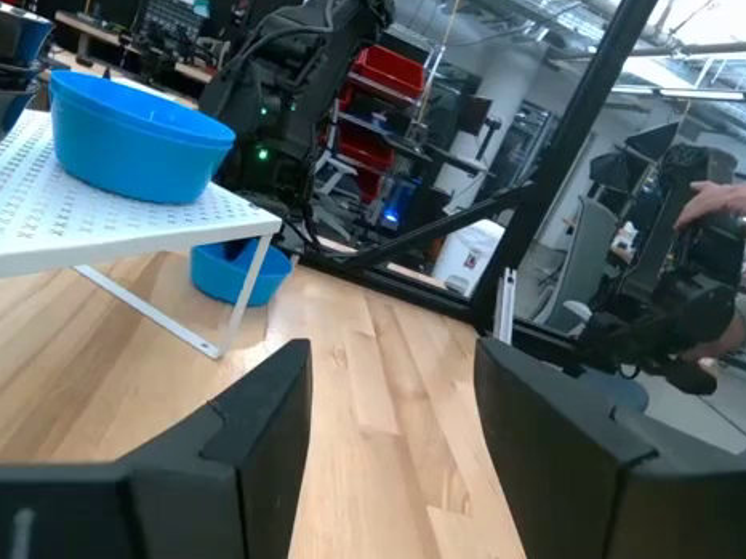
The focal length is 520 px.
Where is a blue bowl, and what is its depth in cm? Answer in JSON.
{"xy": [156, 168], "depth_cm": 33.2}
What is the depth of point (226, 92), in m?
0.508
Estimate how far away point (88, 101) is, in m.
0.305
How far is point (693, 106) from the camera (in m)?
4.408
